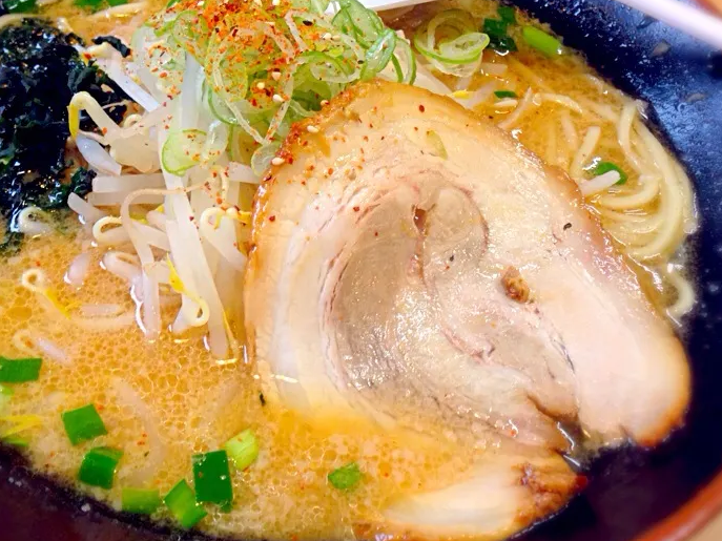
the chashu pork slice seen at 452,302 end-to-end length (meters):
0.10
